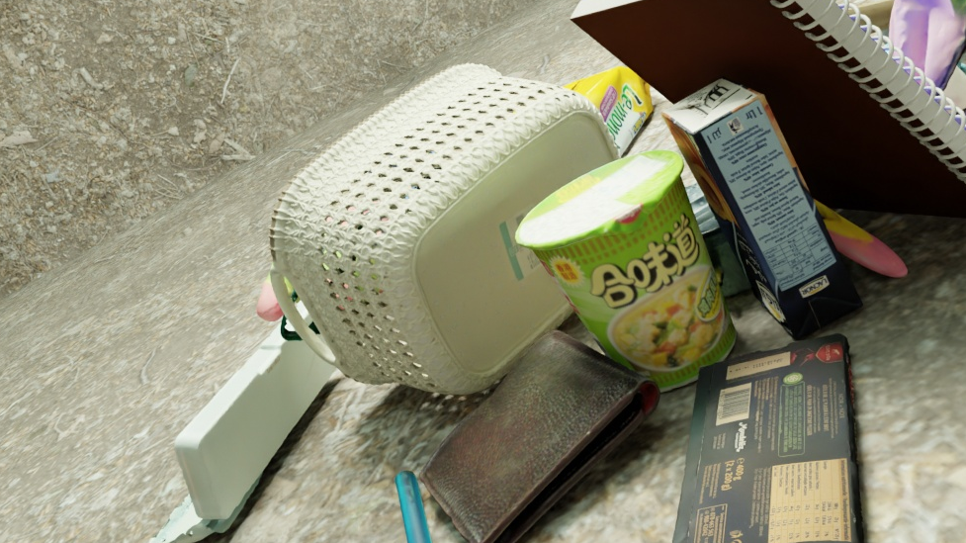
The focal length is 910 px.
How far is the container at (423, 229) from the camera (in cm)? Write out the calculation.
Opposite edges: (309, 163), (611, 161)
True size ~ 21.1 cm
Size in the image = sqrt((611 - 309)**2 + (163 - 161)**2) = 302 px
Distance from the camera = focal length * true size / size in the image = 910 * 21.1 / 302 = 63.6 cm
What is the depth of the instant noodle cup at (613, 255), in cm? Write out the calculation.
Opposite edges: (591, 170), (666, 391)
True size ~ 12.9 cm
Size in the image = sqrt((666 - 591)**2 + (391 - 170)**2) = 233 px
Distance from the camera = focal length * true size / size in the image = 910 * 12.9 / 233 = 50.4 cm
